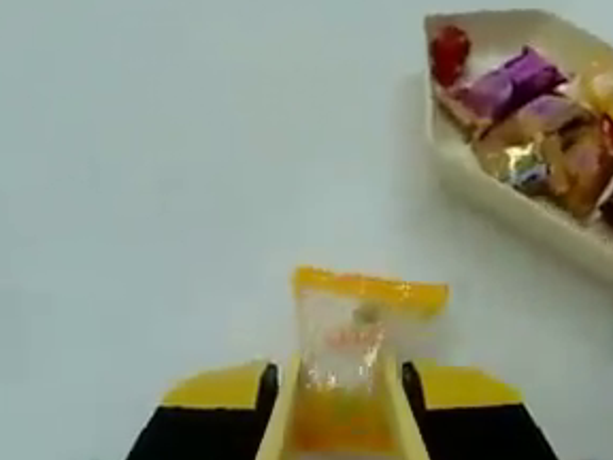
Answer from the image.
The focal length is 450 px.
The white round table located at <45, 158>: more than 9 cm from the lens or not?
yes

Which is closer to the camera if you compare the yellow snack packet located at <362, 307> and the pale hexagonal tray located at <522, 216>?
the yellow snack packet

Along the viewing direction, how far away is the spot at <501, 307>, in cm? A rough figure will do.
18 cm

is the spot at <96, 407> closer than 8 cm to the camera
no

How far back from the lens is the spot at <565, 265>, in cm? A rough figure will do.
19 cm

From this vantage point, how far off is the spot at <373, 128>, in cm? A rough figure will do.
23 cm

